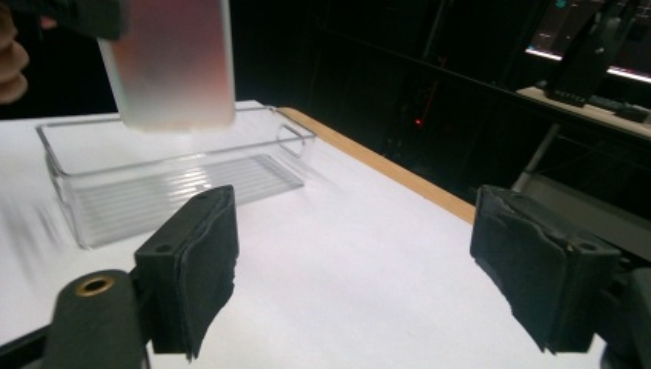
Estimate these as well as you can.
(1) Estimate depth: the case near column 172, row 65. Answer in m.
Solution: 0.190 metres
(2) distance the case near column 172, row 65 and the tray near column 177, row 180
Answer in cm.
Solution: 22.3 centimetres
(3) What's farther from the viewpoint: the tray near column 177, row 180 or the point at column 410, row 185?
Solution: the point at column 410, row 185
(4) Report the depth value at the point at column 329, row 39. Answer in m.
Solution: 1.258 metres
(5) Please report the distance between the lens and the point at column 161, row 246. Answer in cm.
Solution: 6.4 centimetres
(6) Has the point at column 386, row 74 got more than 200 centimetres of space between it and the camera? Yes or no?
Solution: no
